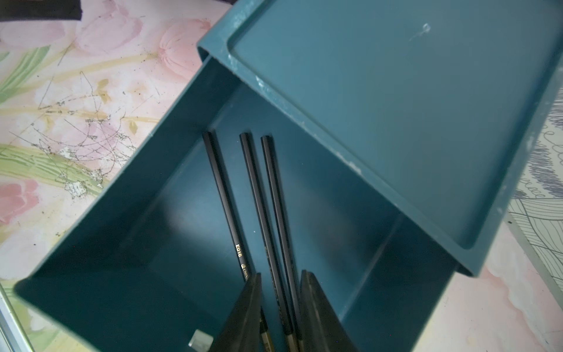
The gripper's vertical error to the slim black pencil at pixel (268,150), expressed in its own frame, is 30 mm up.
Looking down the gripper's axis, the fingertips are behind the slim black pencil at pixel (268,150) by 91 mm.
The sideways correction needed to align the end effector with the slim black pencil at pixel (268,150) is 10 mm to the left.
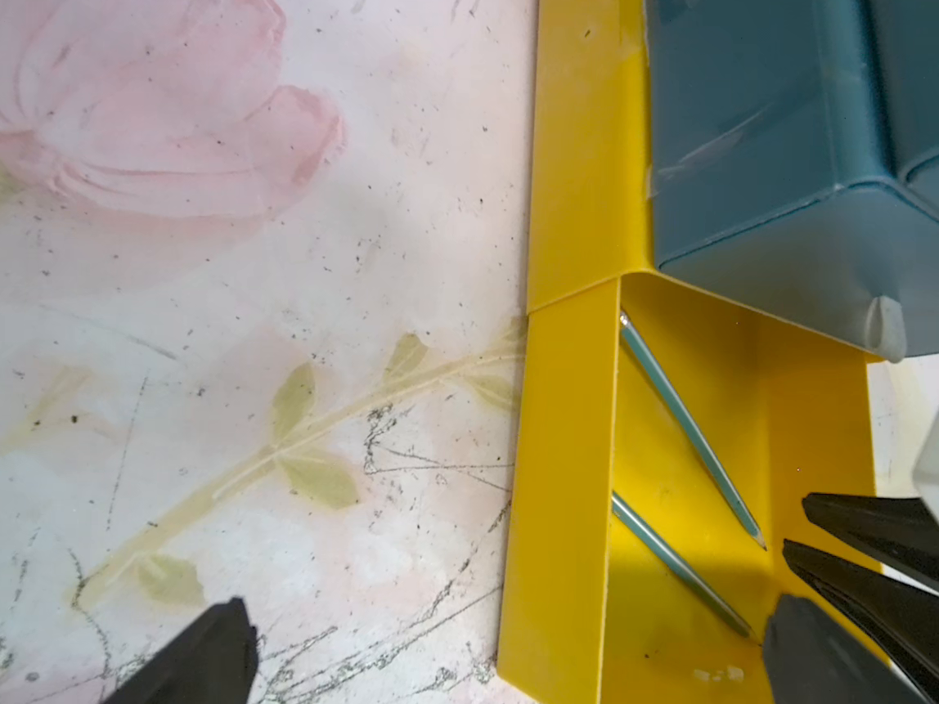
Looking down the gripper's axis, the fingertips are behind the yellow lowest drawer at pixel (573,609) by 61 mm.
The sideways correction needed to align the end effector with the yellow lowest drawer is 21 mm to the right.
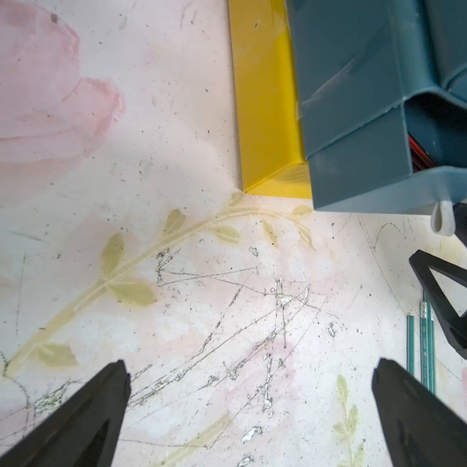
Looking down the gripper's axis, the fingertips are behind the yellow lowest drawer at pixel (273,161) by 126 mm.
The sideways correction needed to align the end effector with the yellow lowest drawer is 16 mm to the right.
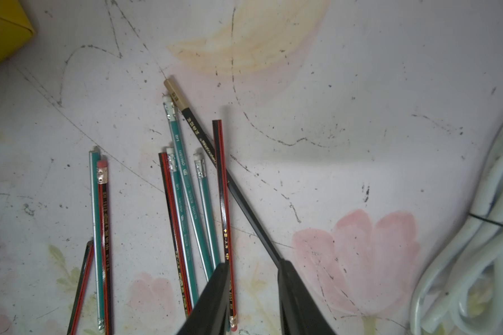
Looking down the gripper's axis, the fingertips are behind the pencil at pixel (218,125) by 75 mm.
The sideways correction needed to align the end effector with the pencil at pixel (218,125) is 26 mm to the left.
